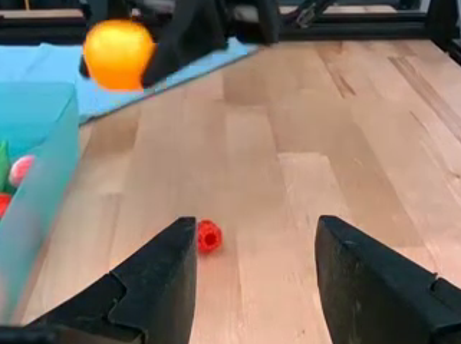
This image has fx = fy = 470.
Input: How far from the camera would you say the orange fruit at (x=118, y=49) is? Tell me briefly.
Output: 0.319 metres or so.
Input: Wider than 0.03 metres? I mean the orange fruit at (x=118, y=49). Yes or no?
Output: Yes.
